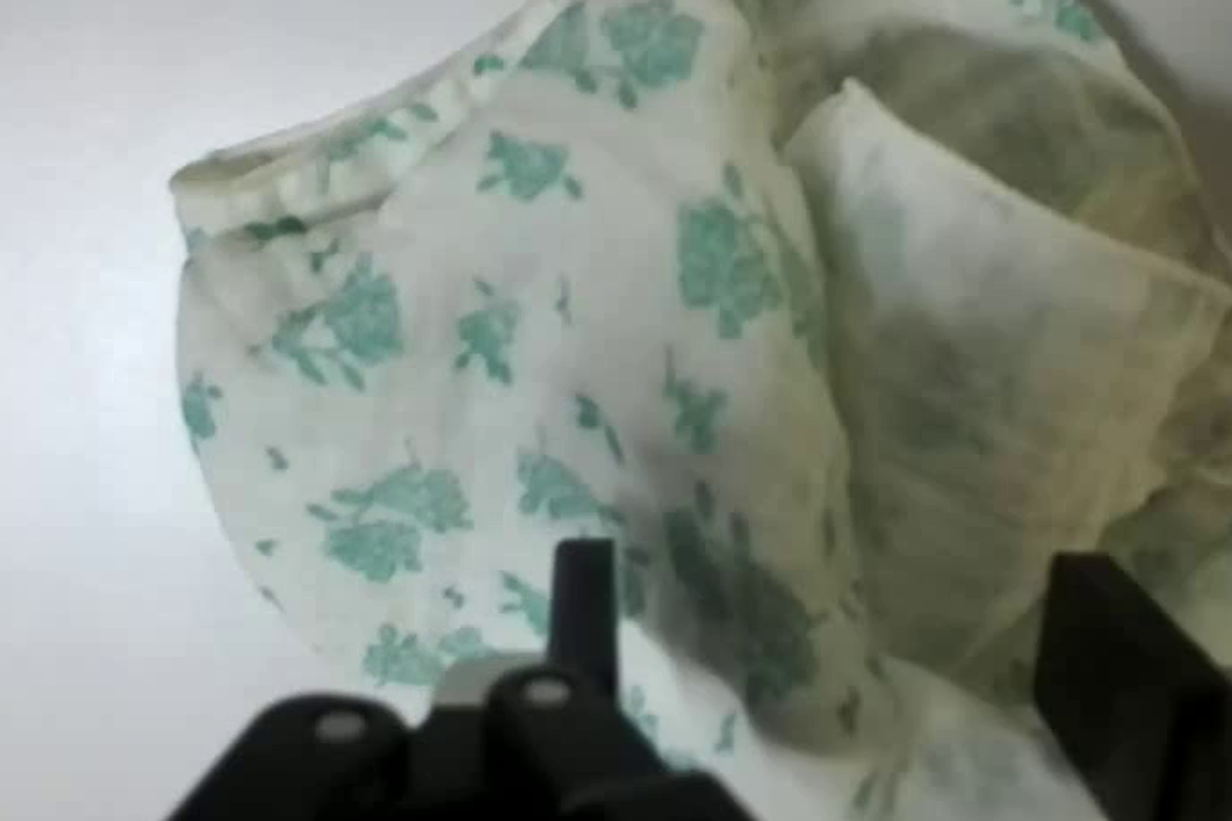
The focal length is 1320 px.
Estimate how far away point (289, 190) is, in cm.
20.0
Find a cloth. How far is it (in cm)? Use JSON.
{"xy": [738, 285], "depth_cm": 15.7}
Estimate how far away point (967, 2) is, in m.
0.194
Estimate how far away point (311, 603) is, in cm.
19.5
